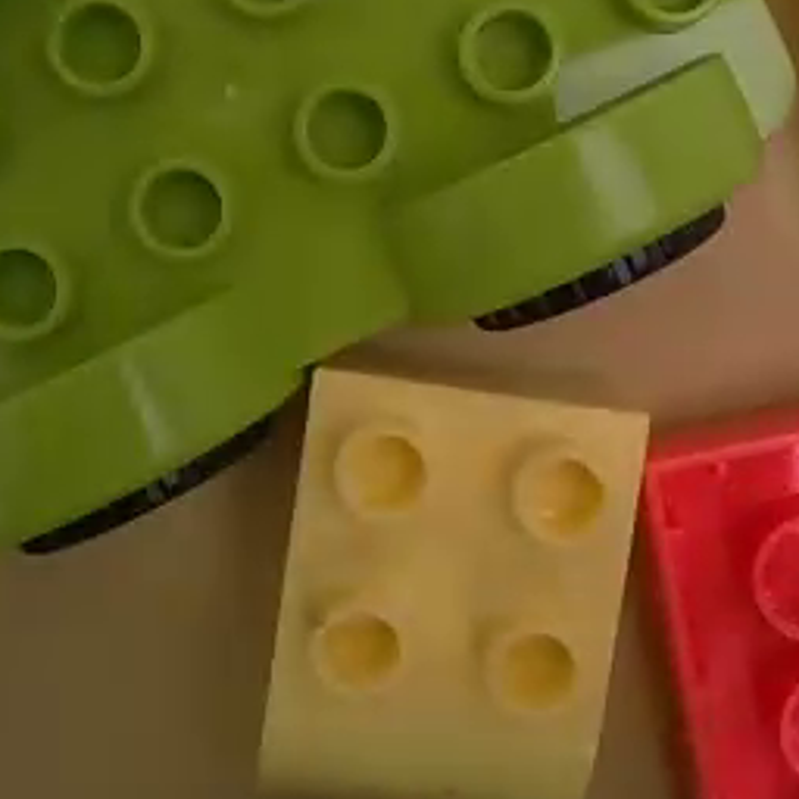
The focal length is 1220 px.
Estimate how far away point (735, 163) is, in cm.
10.7
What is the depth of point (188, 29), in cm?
10.8
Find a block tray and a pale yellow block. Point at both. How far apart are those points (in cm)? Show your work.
Block tray: at (67, 716), depth ≈ 13.4 cm
Pale yellow block: at (454, 594), depth ≈ 11.4 cm
Offset in the image plane ≈ 4.6 cm
Depth offset = 13.4 − 11.4 = 2.0 cm
Straight-line distance = √(offset in the image plane² + depth offset²) = √(4.6² + 2.0²) = 5.0 cm
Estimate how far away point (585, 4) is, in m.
0.110
